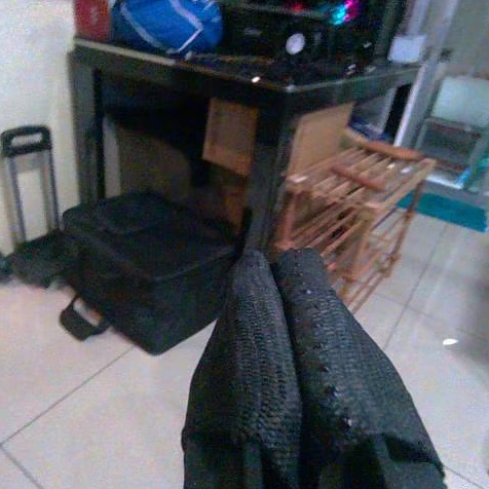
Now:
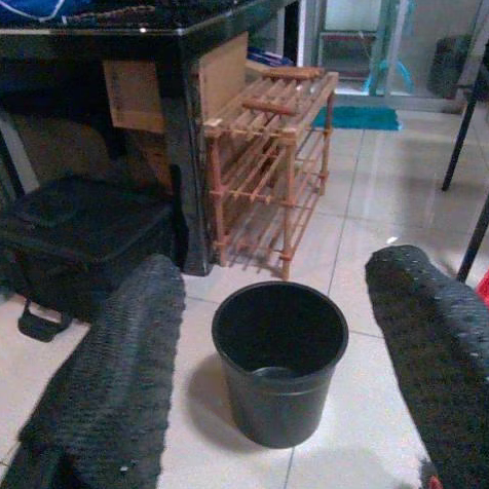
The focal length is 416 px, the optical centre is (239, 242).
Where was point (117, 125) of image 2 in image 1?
[206, 158]
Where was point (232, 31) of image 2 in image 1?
[339, 98]
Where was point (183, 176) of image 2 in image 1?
[253, 221]
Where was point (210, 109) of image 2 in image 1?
[298, 165]
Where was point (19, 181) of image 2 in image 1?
[104, 184]
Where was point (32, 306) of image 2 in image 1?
[78, 302]
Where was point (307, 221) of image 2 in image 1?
[365, 299]
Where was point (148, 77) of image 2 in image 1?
[248, 122]
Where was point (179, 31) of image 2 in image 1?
[289, 88]
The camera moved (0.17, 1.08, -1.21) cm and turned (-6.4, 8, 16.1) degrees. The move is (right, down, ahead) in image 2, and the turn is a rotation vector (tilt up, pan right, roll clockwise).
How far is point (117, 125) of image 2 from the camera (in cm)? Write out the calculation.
In image 1: (206, 158)
Lens distortion: small
With the camera's turn undone = (206, 158) rotated by (6.4, -8, -16.1) degrees = (115, 128)
Parallax in y = 128 − 125 = 3 px, too small to triangulate
Depth ≈ 111.7 cm
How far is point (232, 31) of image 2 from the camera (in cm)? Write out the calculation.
In image 1: (339, 98)
Lens distortion: small
With the camera's turn undone = (339, 98) rotated by (6.4, -8, -16.1) degrees = (232, 32)
Parallax in y = 32 − 31 = 1 px, too small to triangulate
Depth ≈ 111.3 cm
